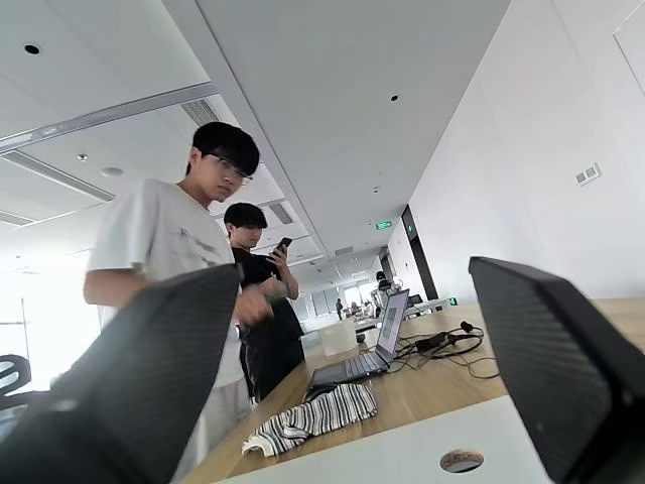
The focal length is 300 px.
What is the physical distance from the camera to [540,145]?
1.555 m

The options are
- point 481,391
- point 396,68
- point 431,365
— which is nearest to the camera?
point 481,391

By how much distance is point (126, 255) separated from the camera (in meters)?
0.733

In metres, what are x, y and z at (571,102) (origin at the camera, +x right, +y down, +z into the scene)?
(1.032, -0.679, 1.321)

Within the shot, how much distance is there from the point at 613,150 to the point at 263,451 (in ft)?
5.226

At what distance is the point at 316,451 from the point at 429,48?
181.6 centimetres

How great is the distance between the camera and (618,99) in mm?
1124

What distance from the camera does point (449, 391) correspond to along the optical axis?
2.024 ft

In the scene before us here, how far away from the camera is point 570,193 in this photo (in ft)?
4.772

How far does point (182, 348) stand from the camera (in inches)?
2.60

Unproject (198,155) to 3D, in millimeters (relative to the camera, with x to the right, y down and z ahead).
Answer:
(-409, -308, 916)

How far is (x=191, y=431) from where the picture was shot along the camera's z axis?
6.9 cm

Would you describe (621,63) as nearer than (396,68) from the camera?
Yes

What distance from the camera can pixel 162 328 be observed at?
0.061m

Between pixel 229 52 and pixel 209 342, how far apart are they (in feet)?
5.063

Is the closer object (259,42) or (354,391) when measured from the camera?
(354,391)
